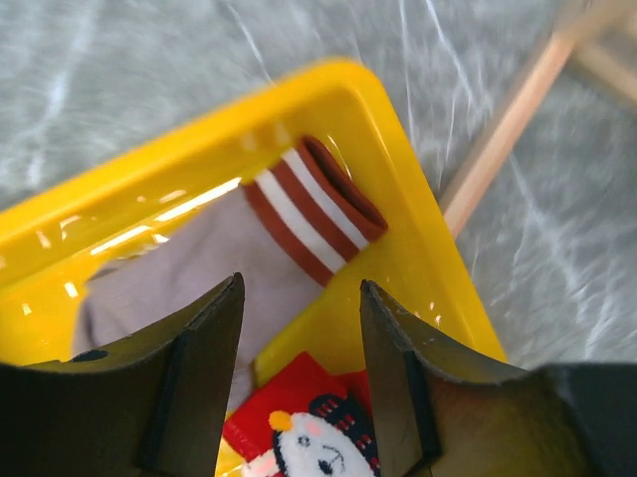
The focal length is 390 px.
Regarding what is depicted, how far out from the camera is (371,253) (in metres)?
0.213

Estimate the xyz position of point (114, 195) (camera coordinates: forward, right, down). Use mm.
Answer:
(157, -82, -19)

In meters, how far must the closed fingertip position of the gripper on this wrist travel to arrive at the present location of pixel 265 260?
0.057

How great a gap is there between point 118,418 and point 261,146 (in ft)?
0.468

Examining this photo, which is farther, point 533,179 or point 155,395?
point 533,179

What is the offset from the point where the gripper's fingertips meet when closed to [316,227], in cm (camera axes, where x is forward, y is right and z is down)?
(5.0, 0.5, -2.5)

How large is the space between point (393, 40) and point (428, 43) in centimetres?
2.0

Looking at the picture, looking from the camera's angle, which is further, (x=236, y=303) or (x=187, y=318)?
(x=236, y=303)

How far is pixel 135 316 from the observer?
7.60 inches

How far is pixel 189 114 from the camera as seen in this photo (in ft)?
0.680

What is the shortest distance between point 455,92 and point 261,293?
15.4 centimetres

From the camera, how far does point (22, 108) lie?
0.661 ft

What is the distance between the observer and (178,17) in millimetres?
205

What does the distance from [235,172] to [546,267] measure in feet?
0.607

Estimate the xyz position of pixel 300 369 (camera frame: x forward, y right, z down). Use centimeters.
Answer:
(19.1, -0.8, 6.3)

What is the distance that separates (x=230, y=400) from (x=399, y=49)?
21.1cm

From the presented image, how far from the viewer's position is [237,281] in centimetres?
14.4

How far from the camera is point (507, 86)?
0.219 metres

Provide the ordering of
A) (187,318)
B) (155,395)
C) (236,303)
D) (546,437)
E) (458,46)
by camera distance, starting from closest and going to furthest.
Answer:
(546,437) → (155,395) → (187,318) → (236,303) → (458,46)

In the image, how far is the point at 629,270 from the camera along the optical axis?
0.229 metres

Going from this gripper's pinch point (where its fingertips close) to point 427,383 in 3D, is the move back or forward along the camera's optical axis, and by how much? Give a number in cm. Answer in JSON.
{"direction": "back", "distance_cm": 8.9}

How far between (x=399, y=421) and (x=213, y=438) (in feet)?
0.192

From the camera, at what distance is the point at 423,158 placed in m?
0.218

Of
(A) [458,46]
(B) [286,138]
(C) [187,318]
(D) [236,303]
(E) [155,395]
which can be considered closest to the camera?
(E) [155,395]

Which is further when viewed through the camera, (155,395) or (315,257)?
(315,257)

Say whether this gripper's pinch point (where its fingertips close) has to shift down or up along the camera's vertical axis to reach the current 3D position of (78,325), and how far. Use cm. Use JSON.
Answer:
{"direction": "down", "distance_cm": 2.5}

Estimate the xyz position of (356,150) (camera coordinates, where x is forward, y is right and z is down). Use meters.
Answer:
(0.179, 0.018, -0.042)
